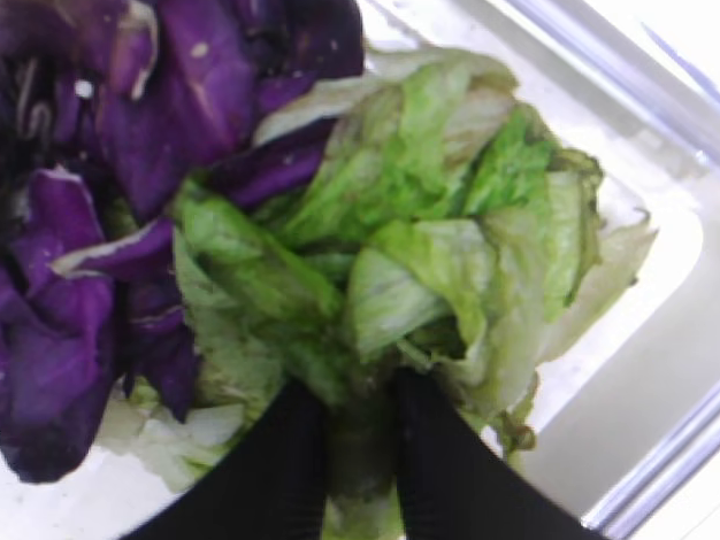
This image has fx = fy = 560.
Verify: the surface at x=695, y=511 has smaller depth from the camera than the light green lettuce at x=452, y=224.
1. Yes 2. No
2. No
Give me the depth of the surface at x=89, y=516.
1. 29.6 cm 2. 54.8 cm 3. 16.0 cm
3. 16.0 cm
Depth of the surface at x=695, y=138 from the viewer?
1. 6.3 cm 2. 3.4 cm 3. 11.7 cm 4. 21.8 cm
3. 11.7 cm
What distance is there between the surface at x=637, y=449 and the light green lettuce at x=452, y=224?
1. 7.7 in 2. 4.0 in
2. 4.0 in
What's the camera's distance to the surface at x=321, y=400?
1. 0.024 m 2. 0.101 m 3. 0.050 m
2. 0.101 m
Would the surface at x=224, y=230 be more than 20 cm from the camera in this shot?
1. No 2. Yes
1. No
